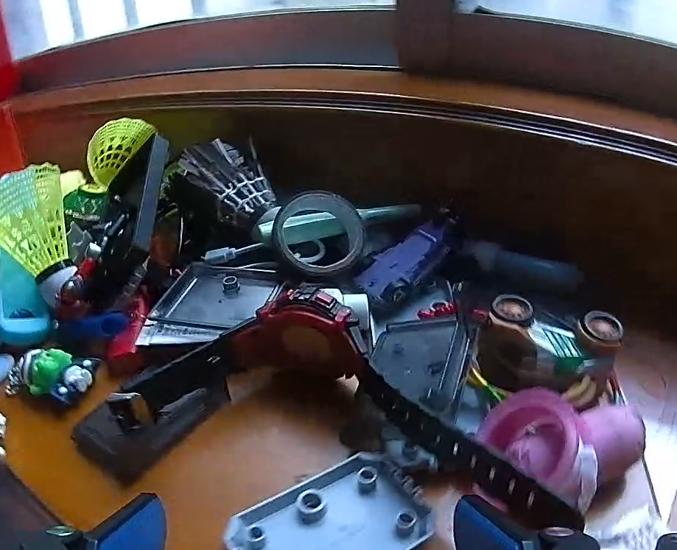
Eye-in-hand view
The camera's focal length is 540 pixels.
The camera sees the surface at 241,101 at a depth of 0.363 meters.
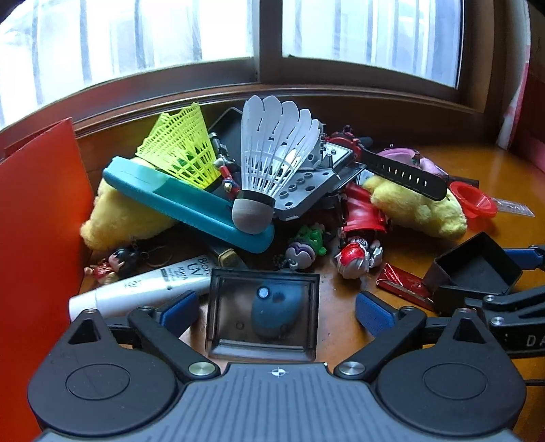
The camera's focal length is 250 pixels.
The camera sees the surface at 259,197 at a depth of 0.153 meters.
